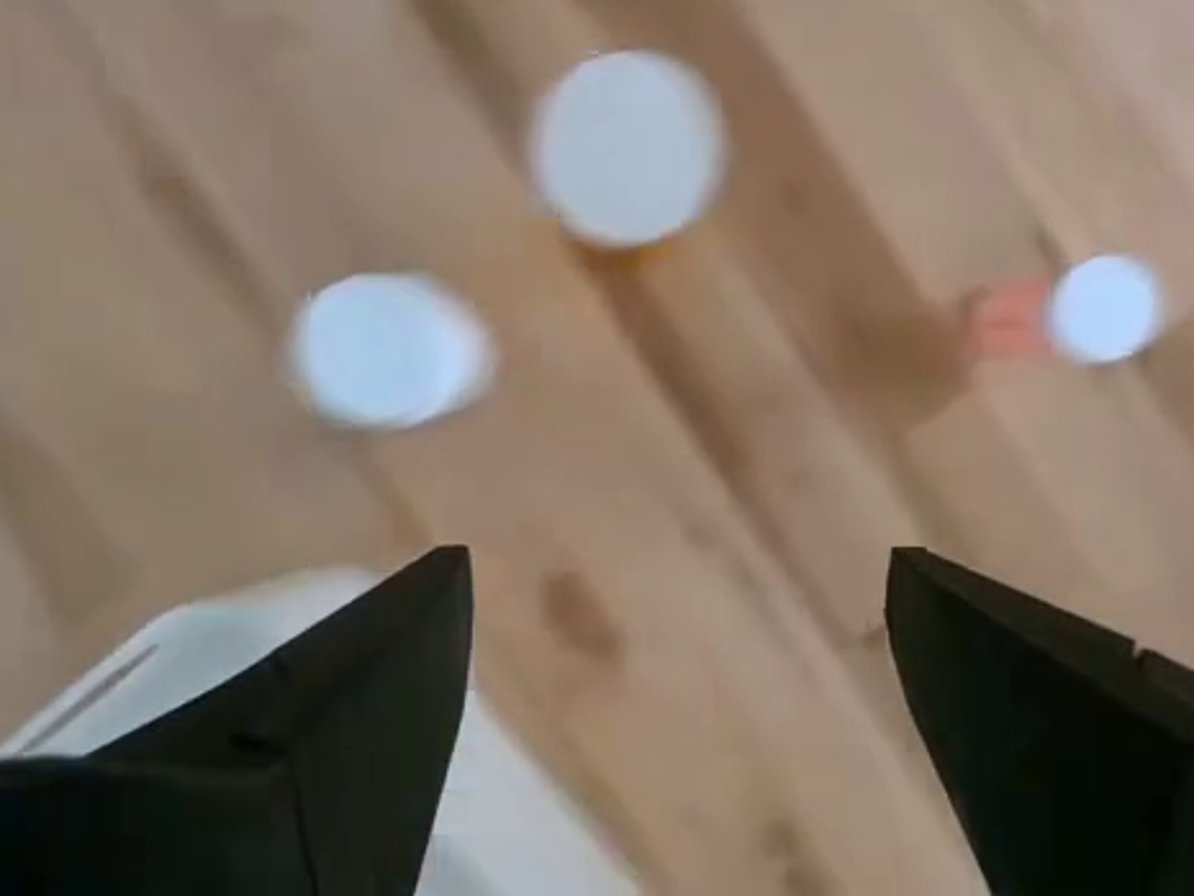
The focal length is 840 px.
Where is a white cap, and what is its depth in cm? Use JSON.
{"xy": [630, 124], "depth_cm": 20.0}
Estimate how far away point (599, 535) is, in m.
0.275
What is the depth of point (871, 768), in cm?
28.1
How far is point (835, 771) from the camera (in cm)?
28.1
